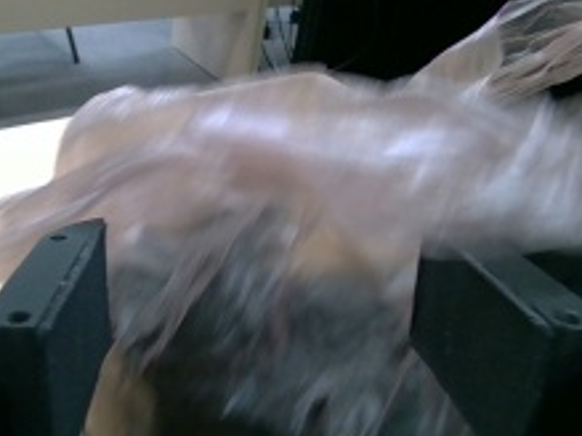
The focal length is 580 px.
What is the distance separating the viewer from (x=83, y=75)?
2099 mm

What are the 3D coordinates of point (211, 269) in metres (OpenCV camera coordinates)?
(-0.016, 0.010, 0.114)

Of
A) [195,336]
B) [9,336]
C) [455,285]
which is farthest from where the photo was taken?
[195,336]

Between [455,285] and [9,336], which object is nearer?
[9,336]

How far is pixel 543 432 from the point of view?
2.81 inches

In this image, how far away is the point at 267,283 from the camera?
0.11m

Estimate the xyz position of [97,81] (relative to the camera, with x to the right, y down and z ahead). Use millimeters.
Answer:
(-727, -513, 2090)

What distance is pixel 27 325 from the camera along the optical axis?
0.215 feet

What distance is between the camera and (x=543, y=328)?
7.1 cm

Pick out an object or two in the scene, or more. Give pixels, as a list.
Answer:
- blurred bag [341,176]

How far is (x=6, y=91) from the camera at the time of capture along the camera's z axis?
1911 mm

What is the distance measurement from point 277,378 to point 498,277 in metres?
0.04

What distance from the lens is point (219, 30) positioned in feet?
7.15

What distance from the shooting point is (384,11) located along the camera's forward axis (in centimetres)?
163.1

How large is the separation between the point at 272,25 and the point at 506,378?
2298mm

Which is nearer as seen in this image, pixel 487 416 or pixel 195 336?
pixel 487 416

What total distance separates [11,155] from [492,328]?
1.606 ft
